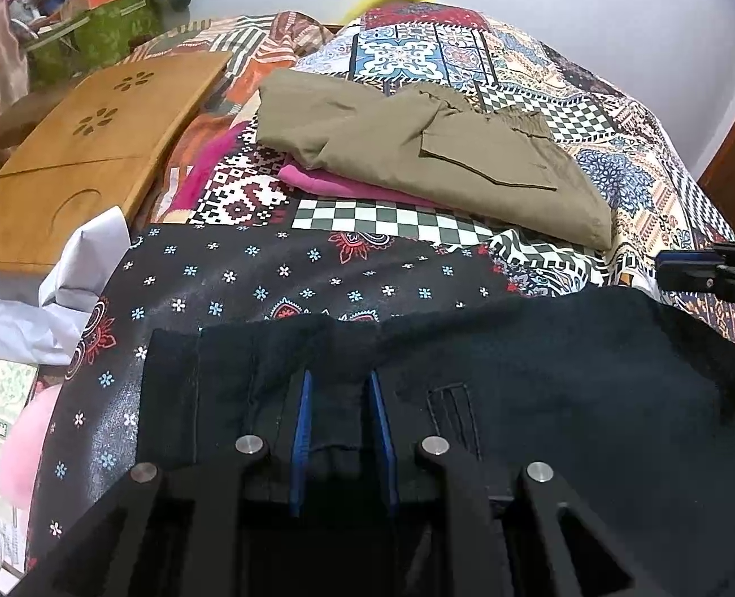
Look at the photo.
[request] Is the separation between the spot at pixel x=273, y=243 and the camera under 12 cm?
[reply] no
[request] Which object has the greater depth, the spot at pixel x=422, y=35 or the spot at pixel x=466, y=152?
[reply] The spot at pixel x=422, y=35 is further away.
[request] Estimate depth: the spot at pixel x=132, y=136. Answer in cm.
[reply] The spot at pixel x=132, y=136 sits about 32.8 cm away.
